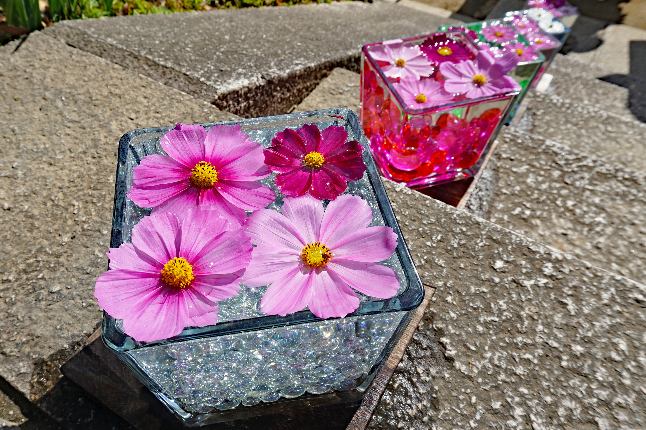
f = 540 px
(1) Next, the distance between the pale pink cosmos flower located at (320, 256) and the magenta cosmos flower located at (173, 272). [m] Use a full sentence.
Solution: Between the pale pink cosmos flower located at (320, 256) and the magenta cosmos flower located at (173, 272), the distance is 0.069 m.
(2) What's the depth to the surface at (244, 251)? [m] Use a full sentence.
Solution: Along the camera's viewing axis, the surface at (244, 251) is 0.252 m out.
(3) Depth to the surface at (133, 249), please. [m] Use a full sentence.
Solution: The surface at (133, 249) has a depth from the camera of 0.253 m.
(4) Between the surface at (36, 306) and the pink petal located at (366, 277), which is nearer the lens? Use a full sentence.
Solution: Looking at the pink petal located at (366, 277) and the surface at (36, 306), what sits nearer the lens is the pink petal located at (366, 277).
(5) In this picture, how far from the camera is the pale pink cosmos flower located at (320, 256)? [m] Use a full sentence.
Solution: In camera coordinates, the pale pink cosmos flower located at (320, 256) has a depth of 0.259 m.
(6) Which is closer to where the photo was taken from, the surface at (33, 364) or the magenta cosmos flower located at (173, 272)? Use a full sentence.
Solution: Checking the surface at (33, 364) against the magenta cosmos flower located at (173, 272), the one with less depth is the magenta cosmos flower located at (173, 272).
